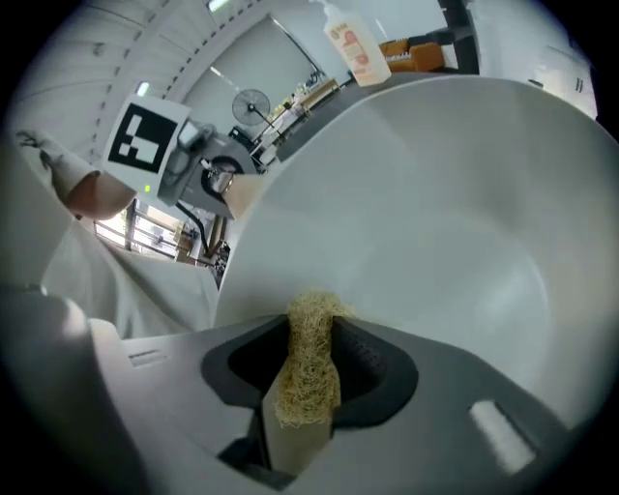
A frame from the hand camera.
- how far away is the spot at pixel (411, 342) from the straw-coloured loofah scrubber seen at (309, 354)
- approx. 6.9 centimeters
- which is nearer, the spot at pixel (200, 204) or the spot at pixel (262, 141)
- the spot at pixel (200, 204)
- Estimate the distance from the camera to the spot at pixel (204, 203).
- approx. 15.1 centimeters
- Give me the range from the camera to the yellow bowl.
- no yellow bowl in view
